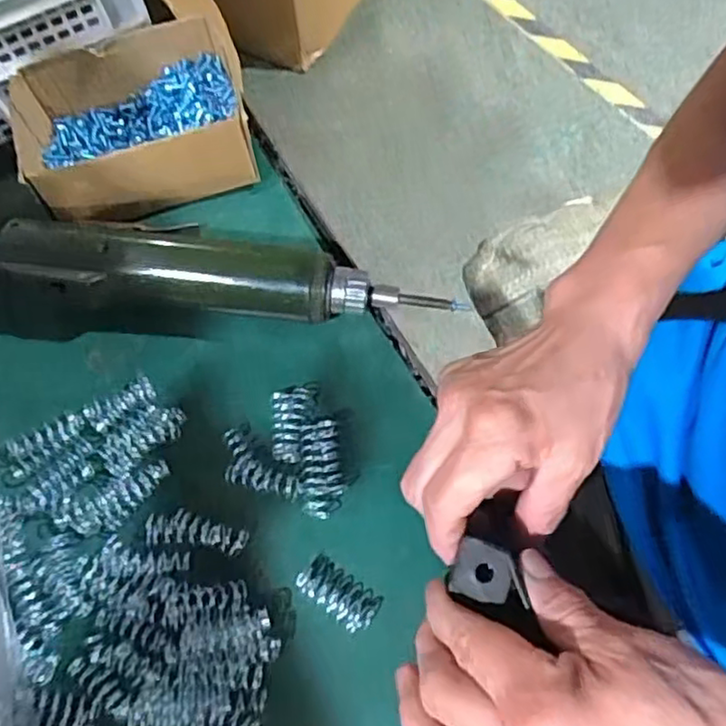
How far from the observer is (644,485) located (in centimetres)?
38.5

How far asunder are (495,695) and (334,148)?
45.43 inches

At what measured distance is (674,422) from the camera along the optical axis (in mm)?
367

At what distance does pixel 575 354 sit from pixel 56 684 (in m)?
0.277

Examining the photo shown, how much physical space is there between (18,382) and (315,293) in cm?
16.7

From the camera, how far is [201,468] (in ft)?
1.150

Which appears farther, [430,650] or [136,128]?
[136,128]

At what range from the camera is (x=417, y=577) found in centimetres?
33.1

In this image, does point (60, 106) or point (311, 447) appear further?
point (60, 106)

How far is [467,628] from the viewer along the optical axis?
0.259 metres

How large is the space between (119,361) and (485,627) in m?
0.237

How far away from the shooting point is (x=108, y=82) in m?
0.420

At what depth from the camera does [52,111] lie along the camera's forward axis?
418 millimetres

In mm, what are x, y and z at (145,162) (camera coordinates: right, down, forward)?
(-120, -110, 370)

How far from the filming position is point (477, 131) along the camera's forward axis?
4.211 feet

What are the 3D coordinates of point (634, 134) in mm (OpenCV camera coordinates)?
(503, -424, 1224)

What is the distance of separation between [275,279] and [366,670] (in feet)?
0.651

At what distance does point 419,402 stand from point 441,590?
4.33 inches

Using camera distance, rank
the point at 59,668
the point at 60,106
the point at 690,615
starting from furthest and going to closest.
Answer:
the point at 60,106
the point at 690,615
the point at 59,668

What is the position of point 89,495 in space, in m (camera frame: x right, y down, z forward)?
(-0.137, 0.066, 0.343)

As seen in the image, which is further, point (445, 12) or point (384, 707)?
point (445, 12)

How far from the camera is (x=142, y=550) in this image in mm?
330

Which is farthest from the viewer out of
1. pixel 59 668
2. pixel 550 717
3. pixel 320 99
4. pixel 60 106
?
pixel 320 99
